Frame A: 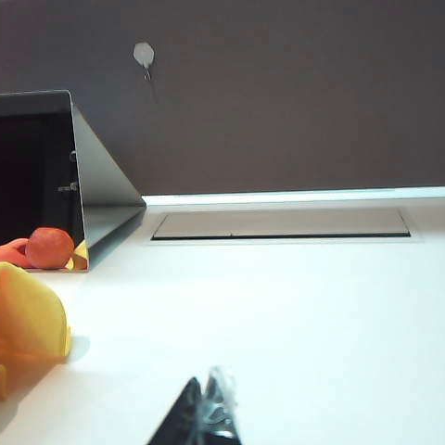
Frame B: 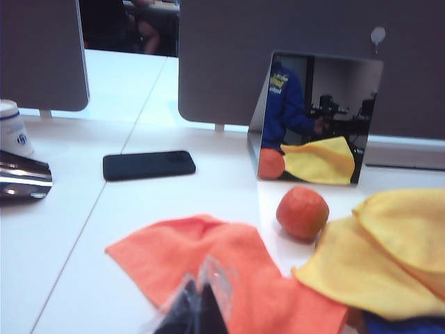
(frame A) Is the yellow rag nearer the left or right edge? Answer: Left
